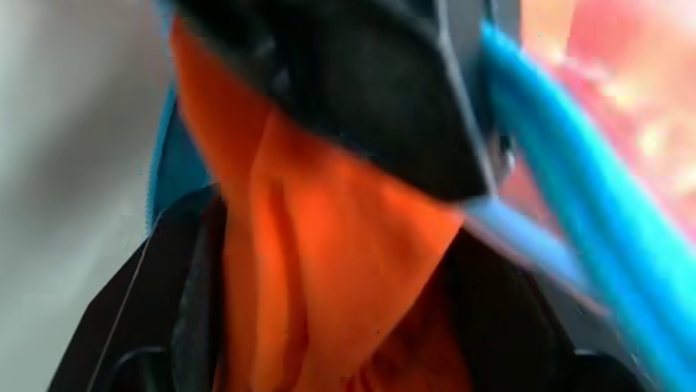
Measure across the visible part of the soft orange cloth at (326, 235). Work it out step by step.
Physical size ≈ 3.4 cm
Edges: (224, 244), (460, 225)
Size in pixels = √((460 - 224)² + (244 - 225)²) = 237 px
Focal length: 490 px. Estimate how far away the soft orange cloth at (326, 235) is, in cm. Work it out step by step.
Distance from the camera = focal length · physical size / size in pixels = 490 · 3.4 / 237 = 7.0 cm
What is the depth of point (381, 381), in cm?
7.7
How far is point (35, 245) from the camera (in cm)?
10.7
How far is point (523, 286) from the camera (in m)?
0.07
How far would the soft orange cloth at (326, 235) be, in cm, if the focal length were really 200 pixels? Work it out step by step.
Distance from the camera = focal length · physical size / size in pixels = 200 · 3.4 / 237 = 2.9 cm
